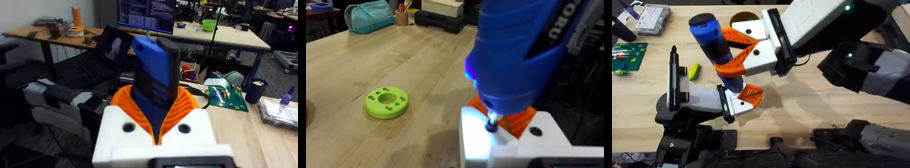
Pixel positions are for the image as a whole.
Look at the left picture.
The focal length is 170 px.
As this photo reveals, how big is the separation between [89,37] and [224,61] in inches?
72.19

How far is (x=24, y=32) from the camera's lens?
184.4 centimetres

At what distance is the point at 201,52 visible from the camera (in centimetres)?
296.0

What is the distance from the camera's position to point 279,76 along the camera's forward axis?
313.0cm

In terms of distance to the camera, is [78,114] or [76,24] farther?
[76,24]

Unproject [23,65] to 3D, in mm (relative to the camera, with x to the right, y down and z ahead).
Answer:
(-1080, -141, 1441)

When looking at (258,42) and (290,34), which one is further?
(290,34)

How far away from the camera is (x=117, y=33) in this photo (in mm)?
1008

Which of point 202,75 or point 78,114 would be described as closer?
point 78,114

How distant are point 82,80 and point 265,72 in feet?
11.492

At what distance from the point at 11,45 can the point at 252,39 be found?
2.885 meters

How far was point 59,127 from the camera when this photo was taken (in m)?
0.433

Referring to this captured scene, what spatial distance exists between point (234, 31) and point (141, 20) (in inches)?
68.69

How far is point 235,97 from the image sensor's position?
797 millimetres

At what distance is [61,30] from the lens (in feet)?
6.324

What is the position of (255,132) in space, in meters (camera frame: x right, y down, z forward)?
(0.377, 0.183, 0.612)

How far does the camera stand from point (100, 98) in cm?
39.2
